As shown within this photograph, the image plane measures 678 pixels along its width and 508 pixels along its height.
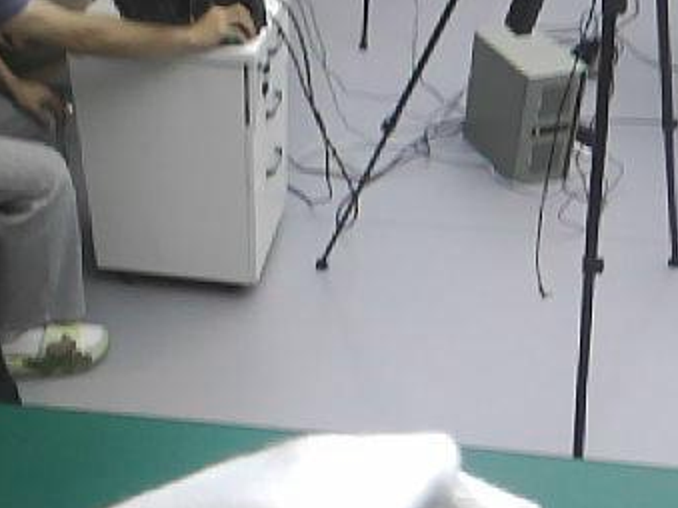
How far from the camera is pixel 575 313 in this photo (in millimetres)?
2255

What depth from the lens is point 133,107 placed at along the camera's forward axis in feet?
6.869

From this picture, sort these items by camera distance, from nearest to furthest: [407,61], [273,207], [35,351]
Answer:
[35,351]
[273,207]
[407,61]

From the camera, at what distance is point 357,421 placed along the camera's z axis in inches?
76.63

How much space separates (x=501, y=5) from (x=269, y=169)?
5.690 ft

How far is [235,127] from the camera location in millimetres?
2098

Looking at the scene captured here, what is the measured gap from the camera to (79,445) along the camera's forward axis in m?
0.820

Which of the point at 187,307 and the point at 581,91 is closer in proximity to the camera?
the point at 187,307

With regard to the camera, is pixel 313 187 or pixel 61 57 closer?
pixel 61 57

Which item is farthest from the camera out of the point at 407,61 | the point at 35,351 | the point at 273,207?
the point at 407,61

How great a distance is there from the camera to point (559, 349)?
2145mm

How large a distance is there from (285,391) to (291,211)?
27.74 inches

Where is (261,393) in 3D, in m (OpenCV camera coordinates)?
(-0.160, 0.286, 2.016)

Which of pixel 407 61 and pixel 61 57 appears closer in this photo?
pixel 61 57

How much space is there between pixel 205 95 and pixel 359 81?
3.958 ft

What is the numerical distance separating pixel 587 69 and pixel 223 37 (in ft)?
3.488

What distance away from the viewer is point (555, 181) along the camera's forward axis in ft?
8.998

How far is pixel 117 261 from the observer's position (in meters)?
2.317

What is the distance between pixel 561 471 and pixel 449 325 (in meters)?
1.410

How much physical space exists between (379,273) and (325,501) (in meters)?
2.274

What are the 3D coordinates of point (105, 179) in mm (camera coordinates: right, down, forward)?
(-520, -166, 2199)

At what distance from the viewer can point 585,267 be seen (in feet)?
5.699

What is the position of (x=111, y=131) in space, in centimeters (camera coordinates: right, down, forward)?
(-49.0, -26.4, 213.1)
